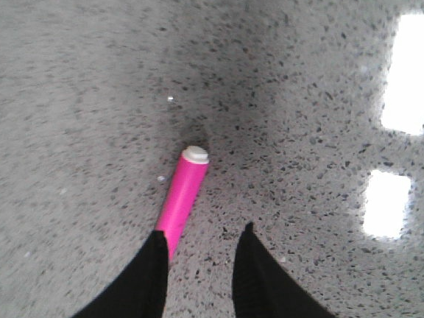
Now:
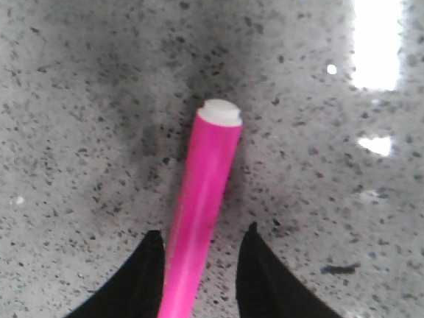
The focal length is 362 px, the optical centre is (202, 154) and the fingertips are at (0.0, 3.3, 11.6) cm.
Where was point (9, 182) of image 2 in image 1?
[59, 178]
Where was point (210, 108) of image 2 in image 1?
[189, 151]
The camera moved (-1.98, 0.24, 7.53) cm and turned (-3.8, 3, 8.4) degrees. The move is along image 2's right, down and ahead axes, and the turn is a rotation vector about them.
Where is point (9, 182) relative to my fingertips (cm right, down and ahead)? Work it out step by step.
Match in image 1: (59, 178)
Lens distortion: small
Corrected for the turn = (59, 178) rotated by (3.8, -3, -8.4) degrees = (41, 177)
Parallax in x = 41 − 9 = 32 px
Pixels from centre = 41 − 202 = -161 px
Depth = (focal length × move right − pixels from centre × move ahead) / parallax = (362 × (-1.98) − (-161) × 7.53) / 32 = (-716.76 − (-1212.33)) / 32 = 495.57 / 32 = 15.5 cm
Right of the camera = (x − centre x) × depth / focal length = (9 − 202) × 15.5 / 362 = -8.3 cm
Down from the camera = (y − centre y) × depth / focal length = (182 − 154) × 15.5 / 362 = 1.2 cm
Offset = (right, down, depth) − fingertips = (-8.3, 1.2, 15.5) − (0.0, 3.3, 11.6) = (-8.3, -2.1, 3.9) cm
Is that point where the fingertips would close? no
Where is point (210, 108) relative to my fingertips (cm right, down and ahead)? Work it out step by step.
Match in image 1: (189, 151)
Lens distortion: small
Corrected for the turn = (189, 151) rotated by (3.8, -3, -8.4) degrees = (168, 130)
Parallax in x = 168 − 210 = -42 px
Pixels from centre = 168 − 202 = -34 px
Depth = (focal length × move right − pixels from centre × move ahead) / parallax = (362 × (-1.98) − (-34) × 7.53) / (-42) = (-716.76 − (-256.02)) / (-42) = -460.74 / (-42) = 11.0 cm
Right of the camera = (x − centre x) × depth / focal length = (210 − 202) × 11.0 / 362 = 0.2 cm
Down from the camera = (y − centre y) × depth / focal length = (108 − 154) × 11.0 / 362 = -1.4 cm
Offset = (right, down, depth) − fingertips = (0.2, -1.4, 11.0) − (0.0, 3.3, 11.6) = (0.2, -4.7, -0.6) cm
Is that point where the fingertips would close? no
